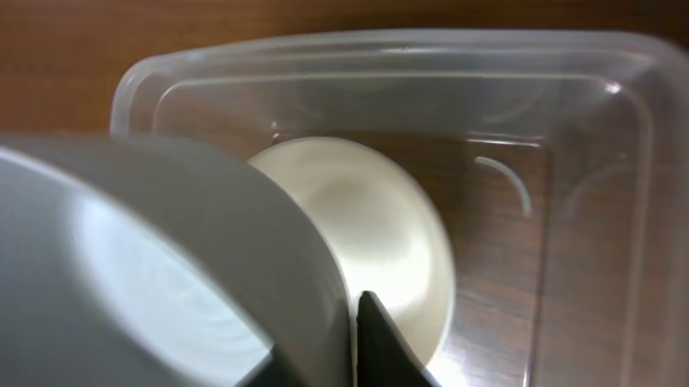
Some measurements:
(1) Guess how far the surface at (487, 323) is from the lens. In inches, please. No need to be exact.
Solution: About 7 inches.
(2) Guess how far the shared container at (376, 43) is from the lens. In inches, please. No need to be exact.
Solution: About 8 inches.
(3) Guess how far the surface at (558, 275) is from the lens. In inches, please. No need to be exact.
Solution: About 7 inches.
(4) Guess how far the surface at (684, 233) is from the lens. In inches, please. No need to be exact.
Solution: About 6 inches.
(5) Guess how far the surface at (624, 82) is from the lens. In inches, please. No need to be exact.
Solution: About 6 inches.
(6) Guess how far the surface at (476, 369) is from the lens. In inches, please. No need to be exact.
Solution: About 7 inches.
